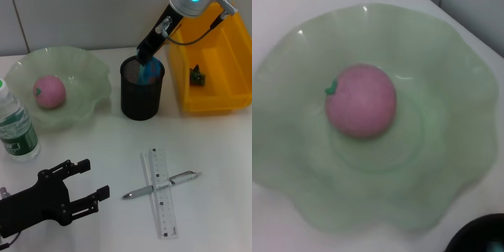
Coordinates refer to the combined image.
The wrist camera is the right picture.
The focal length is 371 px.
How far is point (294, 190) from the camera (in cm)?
31.1
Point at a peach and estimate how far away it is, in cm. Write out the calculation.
Position in the image: (361, 101)
Edges: (360, 64), (360, 138)
Size in pixels = 138 - 64 = 74 px
True size ≈ 6.6 cm
Distance from the camera = focal length × true size / size in pixels = 371 × 6.6 / 74 = 33.1 cm
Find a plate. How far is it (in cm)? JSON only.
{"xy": [458, 120], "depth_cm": 34.8}
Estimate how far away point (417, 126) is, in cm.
36.5
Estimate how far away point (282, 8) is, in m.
0.429
